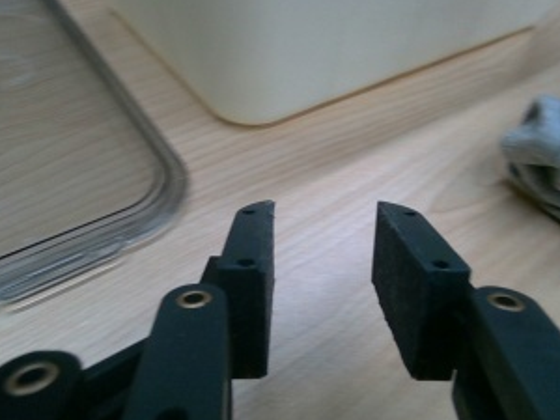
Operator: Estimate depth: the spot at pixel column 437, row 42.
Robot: 23.7 centimetres
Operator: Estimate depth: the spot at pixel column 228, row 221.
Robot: 16.1 centimetres
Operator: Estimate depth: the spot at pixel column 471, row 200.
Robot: 17.7 centimetres
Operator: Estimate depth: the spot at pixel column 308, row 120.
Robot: 20.9 centimetres
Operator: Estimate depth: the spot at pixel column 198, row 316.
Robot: 6.6 centimetres
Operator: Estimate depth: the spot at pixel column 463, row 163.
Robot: 19.5 centimetres
